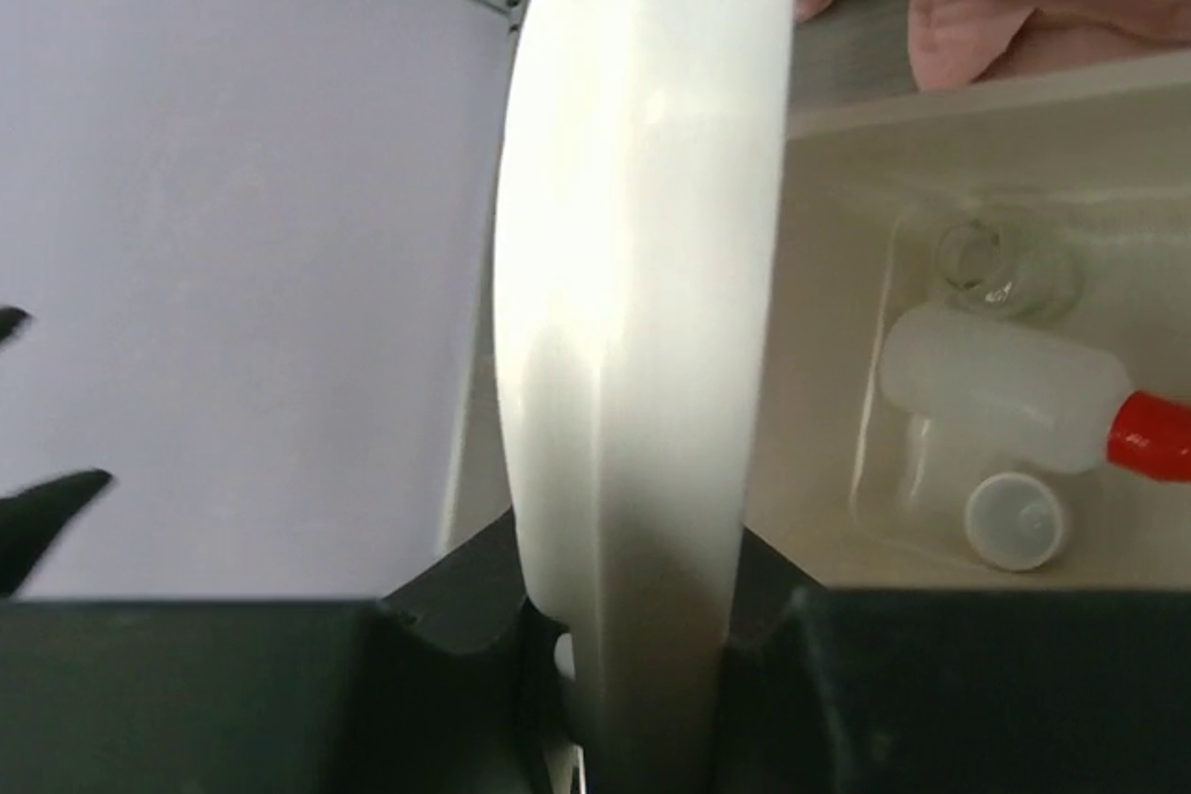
The white lid at (1016, 516) width in inches? Just the number.
1.8
